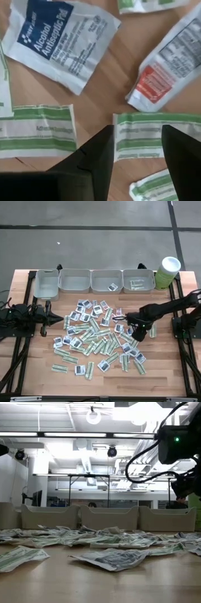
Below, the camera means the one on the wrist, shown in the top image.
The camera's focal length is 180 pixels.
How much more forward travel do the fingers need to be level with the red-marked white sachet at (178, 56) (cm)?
0.6 cm
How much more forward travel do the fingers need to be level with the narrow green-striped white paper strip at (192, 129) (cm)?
1.0 cm
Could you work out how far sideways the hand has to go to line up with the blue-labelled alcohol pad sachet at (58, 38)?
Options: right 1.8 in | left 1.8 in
left 1.8 in
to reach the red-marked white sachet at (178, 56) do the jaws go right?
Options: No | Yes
Yes
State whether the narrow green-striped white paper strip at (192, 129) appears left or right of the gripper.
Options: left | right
right
